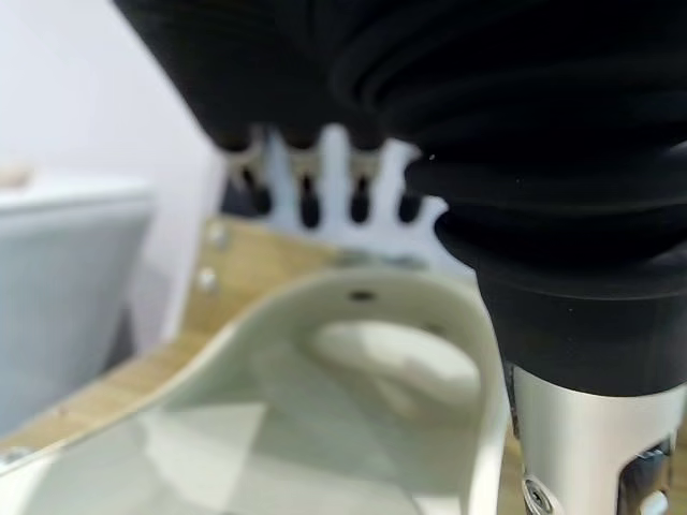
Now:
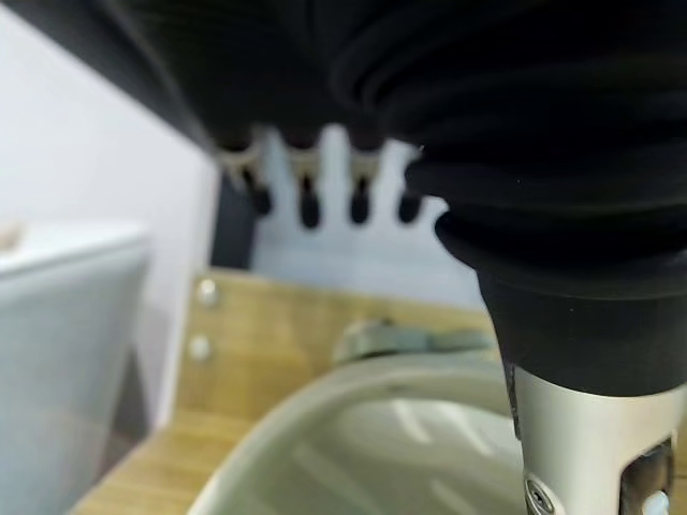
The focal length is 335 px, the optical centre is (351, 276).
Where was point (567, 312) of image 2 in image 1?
on the gripper
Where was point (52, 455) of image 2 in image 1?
[49, 384]
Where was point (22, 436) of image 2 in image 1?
[24, 361]
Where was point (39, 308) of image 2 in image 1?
[51, 243]
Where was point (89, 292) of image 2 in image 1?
[96, 236]
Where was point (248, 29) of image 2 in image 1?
on the gripper
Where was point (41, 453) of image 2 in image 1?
[39, 380]
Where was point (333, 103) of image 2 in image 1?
on the gripper
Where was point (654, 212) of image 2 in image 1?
on the gripper
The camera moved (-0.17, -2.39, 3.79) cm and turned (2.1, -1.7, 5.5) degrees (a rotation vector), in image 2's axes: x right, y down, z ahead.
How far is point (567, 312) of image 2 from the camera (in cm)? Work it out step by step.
Match in image 1: it moves with the camera, so can't triangulate
Depth ≈ 6.2 cm
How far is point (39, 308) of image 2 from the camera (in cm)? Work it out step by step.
Match in image 1: (51, 243)
Lens distortion: small
With the camera's turn undone = (51, 243) rotated by (-2.1, 1.7, -5.5) degrees = (68, 284)
Shift in x = 68 - 39 = 29 px
Pixels from centre = 68 - 351 = -283 px
Depth = (focal length * move right - pixels from centre * move ahead) / shift = (335 * (-0.17) - (-283) * 3.79) / 29 = (-56.95 - (-1072.57)) / 29 = 1015.62 / 29 = 35.0 cm
